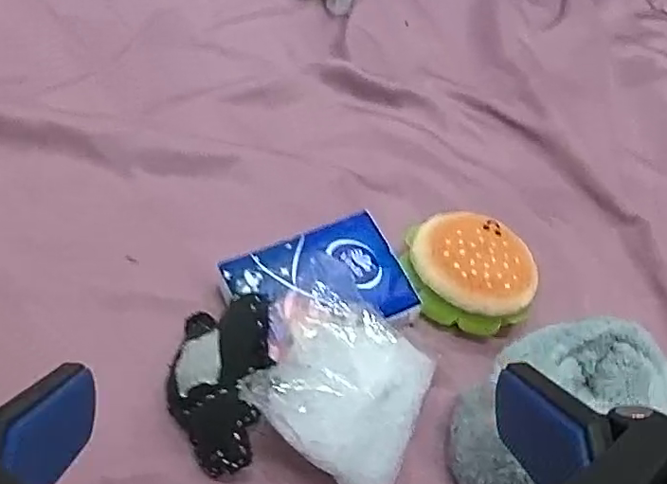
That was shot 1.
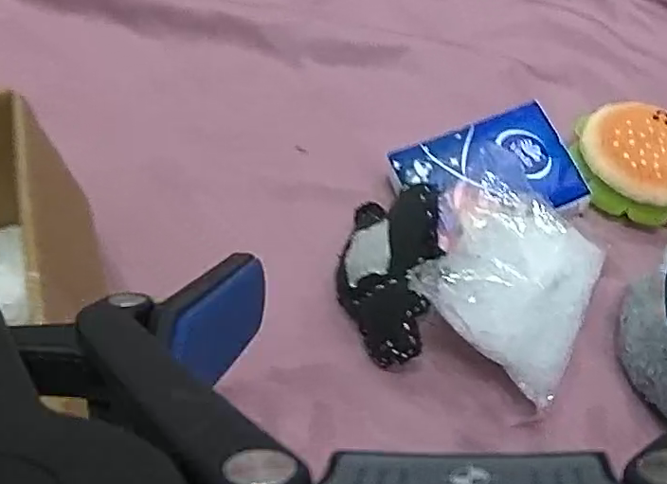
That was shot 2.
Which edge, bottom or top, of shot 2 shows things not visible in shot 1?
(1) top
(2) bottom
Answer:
(2) bottom
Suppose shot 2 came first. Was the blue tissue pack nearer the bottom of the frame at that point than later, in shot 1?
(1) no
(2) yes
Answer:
(1) no
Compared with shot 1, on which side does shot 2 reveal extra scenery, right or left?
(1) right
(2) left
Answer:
(2) left
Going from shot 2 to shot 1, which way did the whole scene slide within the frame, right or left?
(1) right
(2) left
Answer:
(2) left
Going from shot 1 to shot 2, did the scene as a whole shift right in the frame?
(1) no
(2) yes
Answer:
(2) yes
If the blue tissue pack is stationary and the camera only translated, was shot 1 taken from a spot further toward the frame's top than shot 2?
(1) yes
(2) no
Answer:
(1) yes
